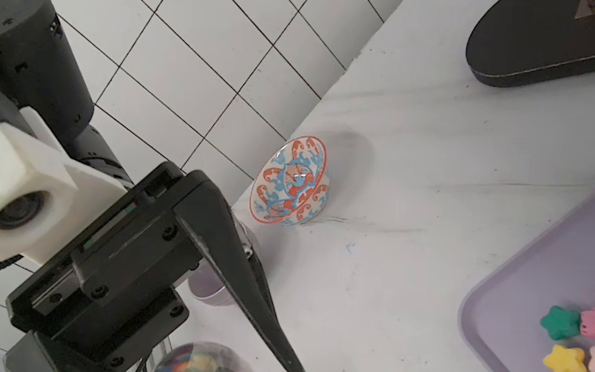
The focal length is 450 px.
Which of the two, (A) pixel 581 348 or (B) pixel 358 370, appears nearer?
(A) pixel 581 348

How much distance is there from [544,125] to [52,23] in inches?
17.32

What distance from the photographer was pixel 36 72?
0.204m

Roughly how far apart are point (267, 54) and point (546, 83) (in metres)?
0.368

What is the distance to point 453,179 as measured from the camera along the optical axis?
52.1 cm

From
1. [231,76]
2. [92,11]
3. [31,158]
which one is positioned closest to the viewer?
[31,158]

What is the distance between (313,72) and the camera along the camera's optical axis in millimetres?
785

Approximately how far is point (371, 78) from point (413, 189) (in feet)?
0.701

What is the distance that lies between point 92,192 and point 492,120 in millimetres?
452

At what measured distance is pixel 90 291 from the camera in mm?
182

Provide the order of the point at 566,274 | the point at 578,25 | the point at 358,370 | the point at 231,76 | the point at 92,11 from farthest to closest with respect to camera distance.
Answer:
the point at 231,76 → the point at 92,11 → the point at 578,25 → the point at 358,370 → the point at 566,274

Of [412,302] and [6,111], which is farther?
[412,302]

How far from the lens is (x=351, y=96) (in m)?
0.709

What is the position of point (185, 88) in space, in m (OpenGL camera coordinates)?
(-0.174, 0.135, -0.691)

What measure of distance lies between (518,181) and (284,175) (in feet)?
0.906

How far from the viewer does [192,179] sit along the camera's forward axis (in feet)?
0.651

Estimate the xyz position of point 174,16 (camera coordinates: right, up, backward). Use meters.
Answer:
(-0.177, 0.218, -0.650)

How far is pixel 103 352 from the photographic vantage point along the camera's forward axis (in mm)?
203

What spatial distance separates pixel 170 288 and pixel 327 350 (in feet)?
1.028

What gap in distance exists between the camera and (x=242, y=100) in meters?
0.743

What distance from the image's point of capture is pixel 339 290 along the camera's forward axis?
530 mm

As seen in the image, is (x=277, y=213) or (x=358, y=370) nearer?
(x=358, y=370)

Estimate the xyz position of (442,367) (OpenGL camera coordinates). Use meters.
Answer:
(0.122, -0.150, -0.417)
